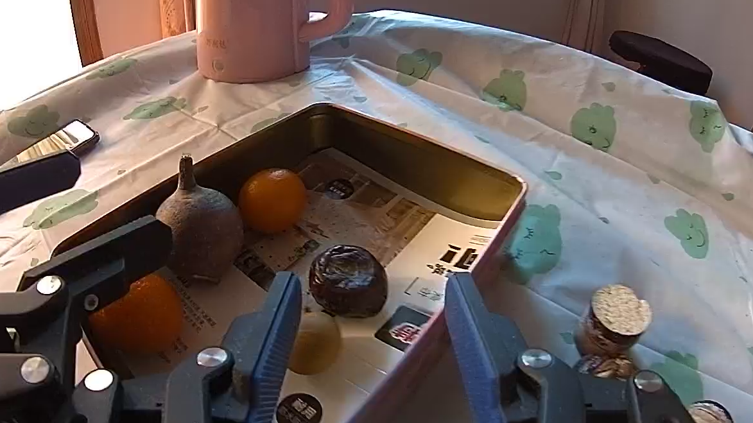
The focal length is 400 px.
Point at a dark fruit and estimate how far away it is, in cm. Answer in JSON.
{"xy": [348, 282], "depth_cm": 16.6}
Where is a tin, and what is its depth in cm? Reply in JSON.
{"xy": [494, 244], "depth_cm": 16.2}
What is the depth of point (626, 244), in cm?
21.3
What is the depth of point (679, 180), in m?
0.268
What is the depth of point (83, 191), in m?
0.240
